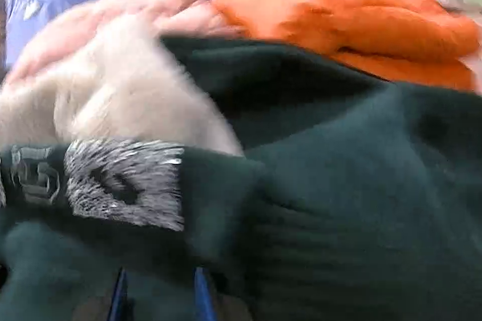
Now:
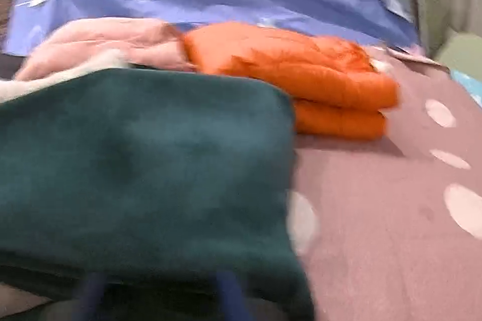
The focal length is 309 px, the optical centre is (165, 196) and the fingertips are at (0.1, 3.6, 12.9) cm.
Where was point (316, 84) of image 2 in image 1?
[401, 31]
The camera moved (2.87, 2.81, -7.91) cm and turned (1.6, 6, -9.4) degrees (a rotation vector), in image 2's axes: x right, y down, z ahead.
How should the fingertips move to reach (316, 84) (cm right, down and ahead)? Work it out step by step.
Match in image 1: (401, 31)
Lens distortion: too large to triangulate
Estimated depth ≈ 25.7 cm
Right of the camera ≈ 14.4 cm
Down from the camera ≈ -10.8 cm
Offset = (right, down, depth) − fingertips = (14.4, -10.8, 25.7) − (0.1, 3.6, 12.9) = (14.3, -14.4, 12.8) cm
Would closing now pinch that exact spot? no
